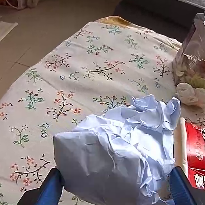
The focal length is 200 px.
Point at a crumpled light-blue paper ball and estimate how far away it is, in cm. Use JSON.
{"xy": [120, 154], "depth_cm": 9.5}
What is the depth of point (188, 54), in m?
0.329
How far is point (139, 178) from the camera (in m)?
0.096
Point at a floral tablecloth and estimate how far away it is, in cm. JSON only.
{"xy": [72, 76], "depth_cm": 33.0}
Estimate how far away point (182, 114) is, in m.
0.329
